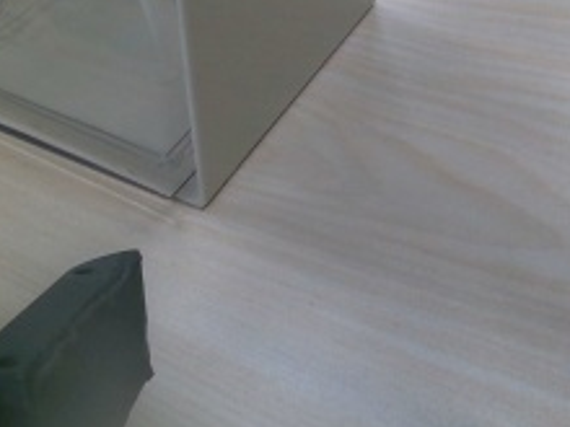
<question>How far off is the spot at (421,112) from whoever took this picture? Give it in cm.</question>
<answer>20.2</answer>
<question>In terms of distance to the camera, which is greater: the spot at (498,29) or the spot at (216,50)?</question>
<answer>spot at (498,29)</answer>
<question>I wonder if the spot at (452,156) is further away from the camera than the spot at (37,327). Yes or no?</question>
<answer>Yes</answer>
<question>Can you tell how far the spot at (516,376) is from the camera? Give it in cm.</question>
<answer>14.0</answer>
